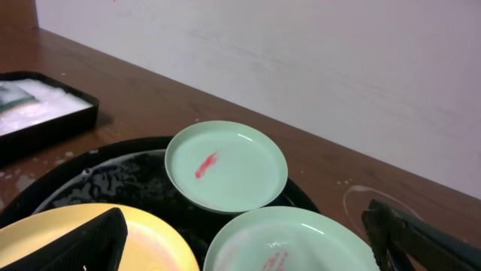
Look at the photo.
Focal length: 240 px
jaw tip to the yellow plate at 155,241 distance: 198 millimeters
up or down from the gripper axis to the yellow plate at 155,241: down
